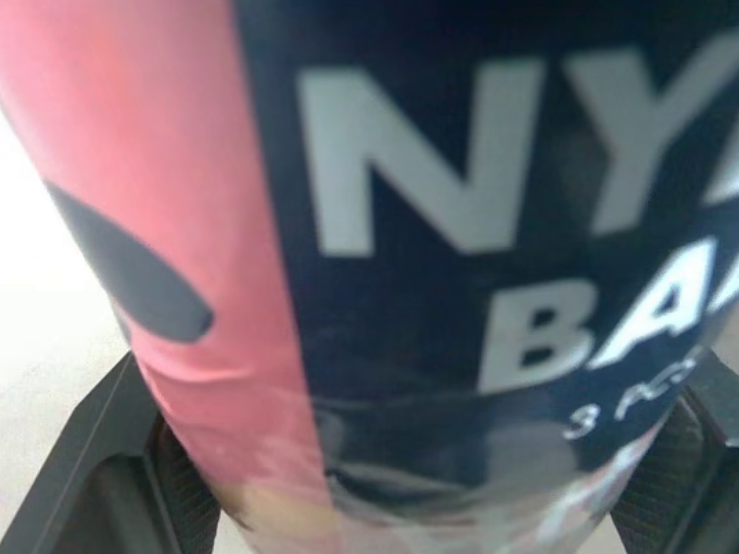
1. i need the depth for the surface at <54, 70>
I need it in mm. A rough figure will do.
~43 millimetres
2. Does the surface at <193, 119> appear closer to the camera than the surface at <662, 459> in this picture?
Yes
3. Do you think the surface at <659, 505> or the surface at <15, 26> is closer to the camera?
The surface at <15, 26>
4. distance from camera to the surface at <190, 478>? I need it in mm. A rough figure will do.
~65 millimetres
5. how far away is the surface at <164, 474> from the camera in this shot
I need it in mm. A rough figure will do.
~61 millimetres
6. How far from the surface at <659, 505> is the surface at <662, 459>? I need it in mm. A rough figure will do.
~6 millimetres
